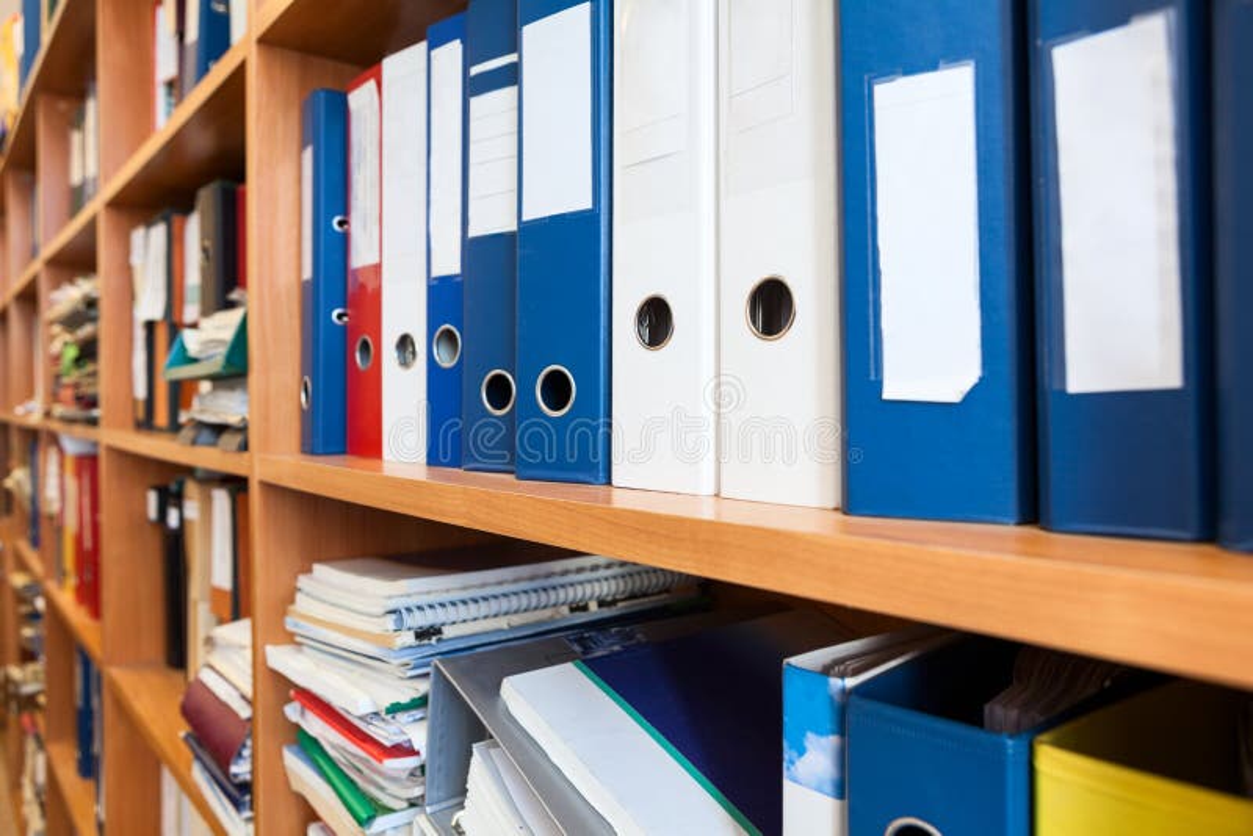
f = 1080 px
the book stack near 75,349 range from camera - 187.7cm
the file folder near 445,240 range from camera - 81.1cm
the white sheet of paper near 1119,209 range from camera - 49.9cm
